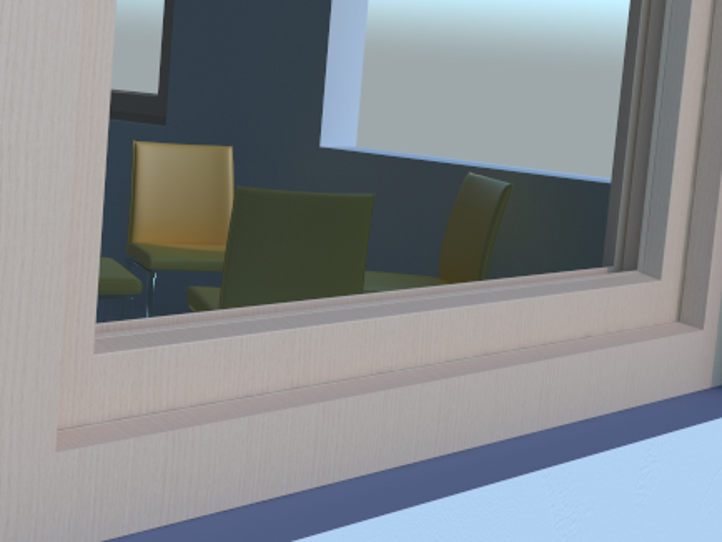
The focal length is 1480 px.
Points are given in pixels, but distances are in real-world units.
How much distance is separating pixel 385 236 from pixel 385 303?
3772 millimetres

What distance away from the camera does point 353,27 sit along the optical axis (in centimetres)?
512

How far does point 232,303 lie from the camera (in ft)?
11.8

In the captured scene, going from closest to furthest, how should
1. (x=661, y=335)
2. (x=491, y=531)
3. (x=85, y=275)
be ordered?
1. (x=85, y=275)
2. (x=491, y=531)
3. (x=661, y=335)

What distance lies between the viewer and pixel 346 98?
5.16 m

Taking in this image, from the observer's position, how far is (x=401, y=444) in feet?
3.72

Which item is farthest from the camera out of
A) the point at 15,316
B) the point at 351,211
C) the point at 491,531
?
the point at 351,211

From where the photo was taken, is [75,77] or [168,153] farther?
[168,153]

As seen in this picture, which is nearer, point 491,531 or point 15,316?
point 15,316

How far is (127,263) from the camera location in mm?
4830

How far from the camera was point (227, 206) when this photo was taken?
193 inches

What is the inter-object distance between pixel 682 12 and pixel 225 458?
721 millimetres

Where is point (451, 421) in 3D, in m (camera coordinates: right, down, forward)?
(0.07, 0.12, 1.18)

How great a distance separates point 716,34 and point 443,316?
0.48m

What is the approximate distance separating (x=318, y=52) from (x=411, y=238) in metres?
0.74

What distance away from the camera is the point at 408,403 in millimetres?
1132

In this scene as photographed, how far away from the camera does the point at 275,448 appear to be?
1.01 meters

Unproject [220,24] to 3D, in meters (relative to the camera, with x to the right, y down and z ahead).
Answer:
(-0.51, -0.90, 5.33)

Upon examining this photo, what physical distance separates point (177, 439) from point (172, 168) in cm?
398

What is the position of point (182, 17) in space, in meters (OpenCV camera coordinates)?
(-0.66, -0.95, 5.44)

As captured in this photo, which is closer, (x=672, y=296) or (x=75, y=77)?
(x=75, y=77)

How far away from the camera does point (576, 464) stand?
121 centimetres

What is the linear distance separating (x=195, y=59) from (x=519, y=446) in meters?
4.35
